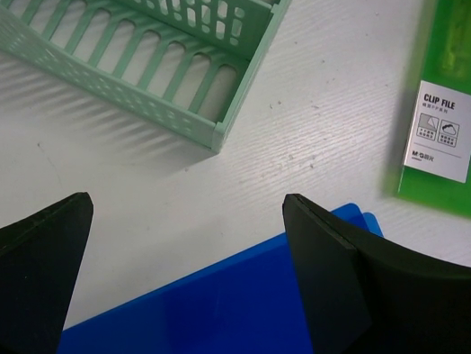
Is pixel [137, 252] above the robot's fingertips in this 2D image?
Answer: No
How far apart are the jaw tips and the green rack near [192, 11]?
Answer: Roughly 16.9 cm
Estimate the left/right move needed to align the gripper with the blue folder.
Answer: Right by 2.9 cm
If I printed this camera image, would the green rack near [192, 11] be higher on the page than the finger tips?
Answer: Yes
